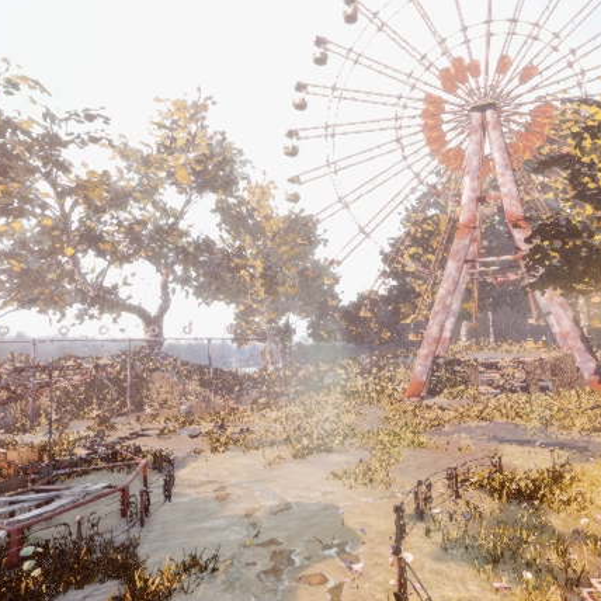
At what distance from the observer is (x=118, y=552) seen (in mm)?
10078

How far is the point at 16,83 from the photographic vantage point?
1361 inches

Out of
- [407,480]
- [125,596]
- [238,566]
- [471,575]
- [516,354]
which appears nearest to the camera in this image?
[125,596]

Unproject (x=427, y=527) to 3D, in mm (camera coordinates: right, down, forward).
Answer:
(2911, 5150, 9801)

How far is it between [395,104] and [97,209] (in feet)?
104

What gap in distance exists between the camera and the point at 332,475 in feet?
49.1

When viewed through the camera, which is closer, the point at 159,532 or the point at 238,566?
the point at 238,566

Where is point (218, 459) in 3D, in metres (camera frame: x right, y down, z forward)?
(-3.26, 6.57, 18.70)

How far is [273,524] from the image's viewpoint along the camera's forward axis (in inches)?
450

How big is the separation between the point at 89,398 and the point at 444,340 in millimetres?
33489

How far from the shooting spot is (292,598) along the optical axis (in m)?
7.82

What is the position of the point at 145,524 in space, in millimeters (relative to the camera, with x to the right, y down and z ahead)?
(-4000, 5908, 12121)

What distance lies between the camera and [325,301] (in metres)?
79.3

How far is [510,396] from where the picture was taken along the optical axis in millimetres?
34740

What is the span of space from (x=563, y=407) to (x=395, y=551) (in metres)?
26.1

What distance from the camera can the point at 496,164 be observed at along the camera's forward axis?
130ft

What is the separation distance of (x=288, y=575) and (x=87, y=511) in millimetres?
8028

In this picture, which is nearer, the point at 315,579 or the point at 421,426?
the point at 315,579

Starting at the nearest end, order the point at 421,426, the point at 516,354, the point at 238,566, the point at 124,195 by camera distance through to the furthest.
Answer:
1. the point at 238,566
2. the point at 421,426
3. the point at 124,195
4. the point at 516,354

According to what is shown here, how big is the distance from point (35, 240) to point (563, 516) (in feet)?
222

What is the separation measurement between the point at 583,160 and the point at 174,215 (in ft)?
106

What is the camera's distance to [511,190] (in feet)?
126

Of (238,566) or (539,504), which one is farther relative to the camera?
(539,504)
